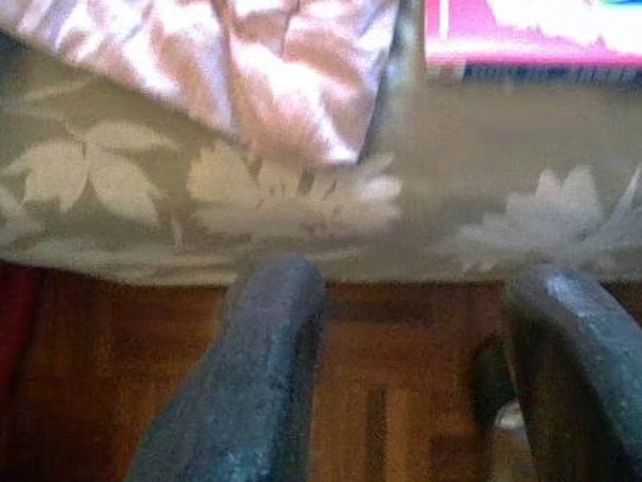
Seen from the camera, point (x=315, y=138) lies further off than point (x=508, y=337) by about 14.9 cm.
Along the camera's viewing axis, point (x=480, y=33) is 22.8 cm out.
From the viewpoint of this photo, point (x=599, y=5) is 22.8 cm away.
